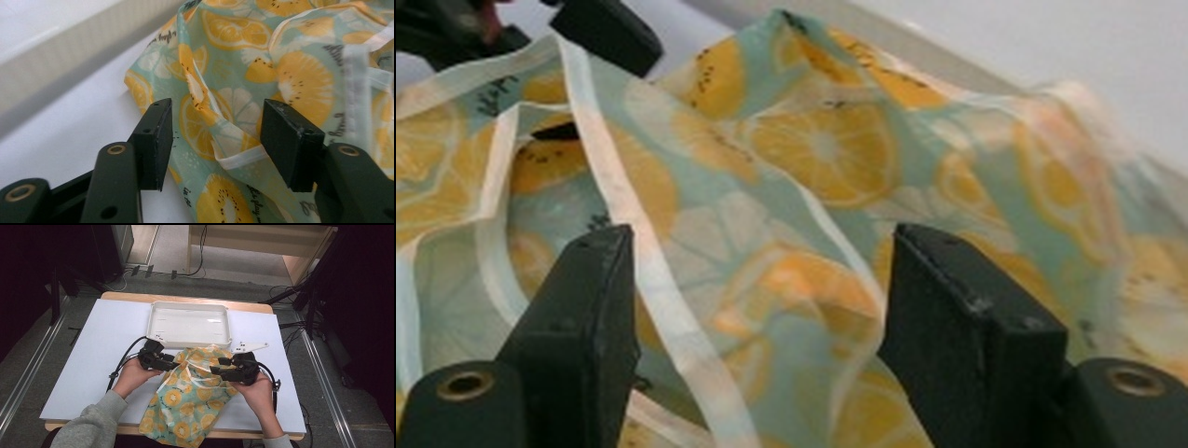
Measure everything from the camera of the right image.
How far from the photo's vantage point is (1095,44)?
0.28m

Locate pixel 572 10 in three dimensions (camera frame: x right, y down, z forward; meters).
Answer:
(-0.079, -0.077, 0.225)

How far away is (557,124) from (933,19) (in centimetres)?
18.2

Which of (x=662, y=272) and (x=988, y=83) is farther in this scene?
(x=988, y=83)

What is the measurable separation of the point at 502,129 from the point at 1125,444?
174mm

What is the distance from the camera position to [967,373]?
8.1 cm

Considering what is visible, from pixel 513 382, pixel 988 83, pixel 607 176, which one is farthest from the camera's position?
pixel 988 83

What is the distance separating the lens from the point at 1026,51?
278mm

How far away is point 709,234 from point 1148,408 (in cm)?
10.1

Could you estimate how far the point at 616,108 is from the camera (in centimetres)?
17.0

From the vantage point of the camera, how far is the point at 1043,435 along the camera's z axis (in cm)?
7.8

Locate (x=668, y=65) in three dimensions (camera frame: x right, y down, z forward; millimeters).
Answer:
(-59, -74, 297)

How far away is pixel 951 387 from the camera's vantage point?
8.6cm

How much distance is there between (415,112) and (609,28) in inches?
2.88

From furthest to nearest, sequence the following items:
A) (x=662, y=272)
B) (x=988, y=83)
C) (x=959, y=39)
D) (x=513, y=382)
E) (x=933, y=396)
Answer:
(x=959, y=39)
(x=988, y=83)
(x=662, y=272)
(x=933, y=396)
(x=513, y=382)

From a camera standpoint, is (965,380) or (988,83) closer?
(965,380)

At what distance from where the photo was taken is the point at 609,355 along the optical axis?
0.08 m

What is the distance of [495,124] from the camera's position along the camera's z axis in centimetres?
18.8

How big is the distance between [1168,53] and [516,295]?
0.855 ft

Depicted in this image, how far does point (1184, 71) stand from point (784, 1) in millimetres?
160

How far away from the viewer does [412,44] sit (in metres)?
0.17

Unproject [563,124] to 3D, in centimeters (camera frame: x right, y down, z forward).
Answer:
(-6.9, -3.0, 18.7)

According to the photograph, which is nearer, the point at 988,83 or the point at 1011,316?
the point at 1011,316
